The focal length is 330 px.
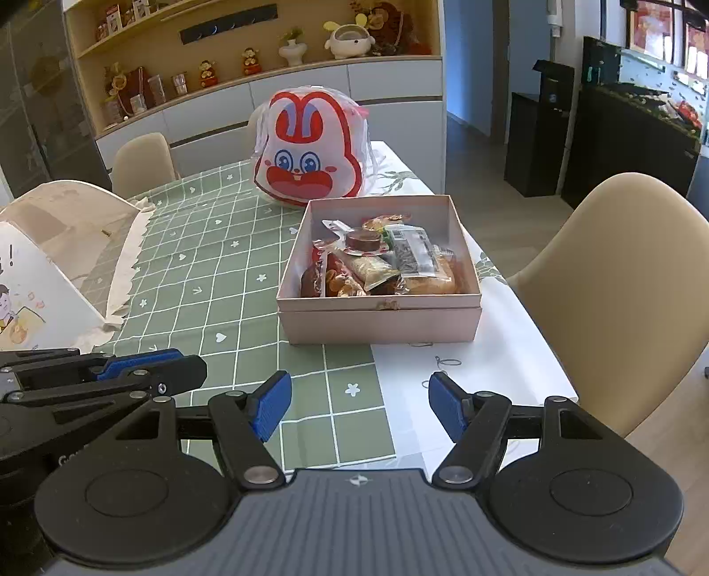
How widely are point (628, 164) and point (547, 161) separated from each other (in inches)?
25.99

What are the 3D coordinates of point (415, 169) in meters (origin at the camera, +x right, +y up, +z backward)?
(0.278, 0.640, -1.524)

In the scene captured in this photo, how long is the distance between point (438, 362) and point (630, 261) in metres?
0.44

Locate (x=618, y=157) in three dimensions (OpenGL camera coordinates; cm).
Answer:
(154.0, 84.6, -137.2)

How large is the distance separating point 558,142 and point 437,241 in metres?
2.10

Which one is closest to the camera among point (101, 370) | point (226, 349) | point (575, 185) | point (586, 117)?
point (101, 370)

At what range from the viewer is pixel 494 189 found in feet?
7.07

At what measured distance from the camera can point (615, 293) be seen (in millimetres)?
473

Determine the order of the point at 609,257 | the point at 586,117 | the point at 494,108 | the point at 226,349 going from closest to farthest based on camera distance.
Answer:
the point at 226,349, the point at 609,257, the point at 586,117, the point at 494,108

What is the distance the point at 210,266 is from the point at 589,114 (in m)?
2.27

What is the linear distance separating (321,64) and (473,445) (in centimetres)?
149.6

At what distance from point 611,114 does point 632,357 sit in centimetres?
179.0

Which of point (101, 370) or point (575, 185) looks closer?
point (101, 370)

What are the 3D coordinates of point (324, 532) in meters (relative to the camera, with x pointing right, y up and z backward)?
(-0.006, -0.037, -0.042)

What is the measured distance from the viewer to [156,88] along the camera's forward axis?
1.16 meters

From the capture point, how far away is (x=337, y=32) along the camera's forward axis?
1.11 m

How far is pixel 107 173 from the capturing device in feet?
4.01

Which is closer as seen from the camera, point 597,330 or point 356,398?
point 356,398

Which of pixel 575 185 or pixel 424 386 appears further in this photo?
pixel 575 185

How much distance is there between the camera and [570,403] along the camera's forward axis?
7.8 centimetres

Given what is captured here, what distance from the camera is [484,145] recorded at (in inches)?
110.26

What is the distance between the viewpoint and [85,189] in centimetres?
51.0

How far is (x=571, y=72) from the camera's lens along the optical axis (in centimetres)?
139.5
